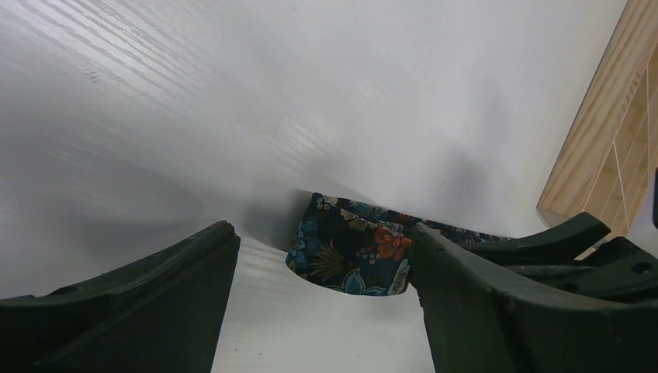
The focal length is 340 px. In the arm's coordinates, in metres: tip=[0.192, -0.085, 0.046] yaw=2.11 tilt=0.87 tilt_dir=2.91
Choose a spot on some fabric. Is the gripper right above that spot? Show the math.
Fabric: pixel (350, 252)
Spot straight below the gripper: (276, 203)
Offset right in the image ≈ 0.016 m
Offset up in the image ≈ -0.018 m
Image right, in the arm's axes = (cos(yaw), sin(yaw)) = (cos(2.11), sin(2.11)) = (-0.513, 0.858)
Image up, in the arm's axes = (-sin(yaw), cos(yaw)) = (-0.858, -0.513)
Move = offset right · image right + offset up · image up = 0.016 · (-0.513, 0.858) + (-0.018) · (-0.858, -0.513) = (0.007, 0.023) m
Target = tip + move = (0.192, -0.085) + (0.007, 0.023) = (0.199, -0.062) m
Distance to move = √(0.007² + 0.023²) = 0.024 m
Lined up (within 0.02 m)? 0.024 ≥ 0.02, so no
